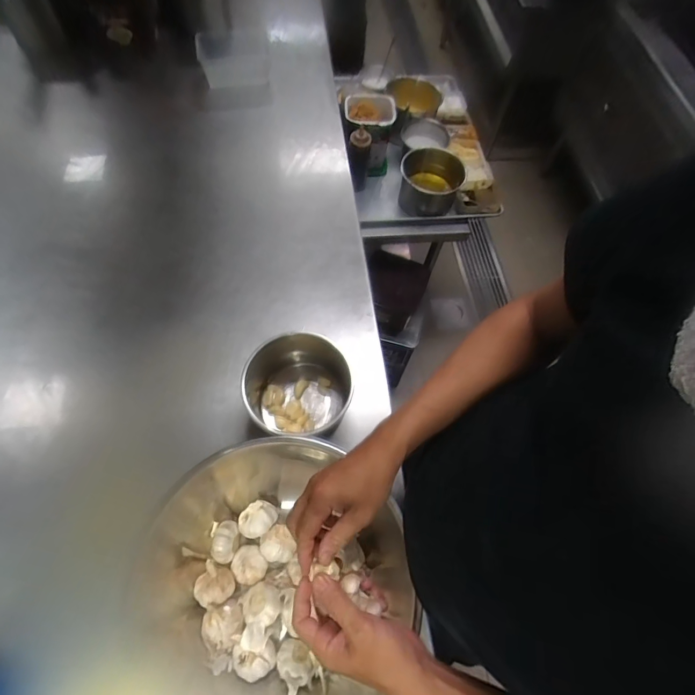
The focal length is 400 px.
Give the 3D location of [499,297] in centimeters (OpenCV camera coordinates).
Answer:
(72.7, -23.8, 194.1)

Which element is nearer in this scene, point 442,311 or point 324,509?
point 324,509

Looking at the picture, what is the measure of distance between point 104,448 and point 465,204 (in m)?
1.06

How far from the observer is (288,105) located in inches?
42.90

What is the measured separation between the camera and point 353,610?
383 mm

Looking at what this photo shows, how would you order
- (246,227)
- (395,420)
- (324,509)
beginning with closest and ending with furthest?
(324,509)
(395,420)
(246,227)

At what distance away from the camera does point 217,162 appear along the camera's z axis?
0.90 meters

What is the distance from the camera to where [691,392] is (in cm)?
15.5

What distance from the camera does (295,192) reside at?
86.6 cm

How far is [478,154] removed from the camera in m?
1.27

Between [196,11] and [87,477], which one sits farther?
[196,11]

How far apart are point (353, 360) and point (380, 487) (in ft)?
1.14

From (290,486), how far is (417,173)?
0.97 meters

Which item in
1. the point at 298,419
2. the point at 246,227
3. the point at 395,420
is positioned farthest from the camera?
the point at 246,227

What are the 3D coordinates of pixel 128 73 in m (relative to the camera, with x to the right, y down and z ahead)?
(-0.639, -0.797, 1.179)

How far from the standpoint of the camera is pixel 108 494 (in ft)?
2.19

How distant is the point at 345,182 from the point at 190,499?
0.71m

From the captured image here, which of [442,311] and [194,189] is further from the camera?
[442,311]

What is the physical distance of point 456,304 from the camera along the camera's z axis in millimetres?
1761

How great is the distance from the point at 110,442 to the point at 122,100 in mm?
904

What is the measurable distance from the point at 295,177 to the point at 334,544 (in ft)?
2.52

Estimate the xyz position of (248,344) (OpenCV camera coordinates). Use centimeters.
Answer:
(-17.5, -0.6, 71.9)

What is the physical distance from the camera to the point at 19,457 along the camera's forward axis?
0.64m
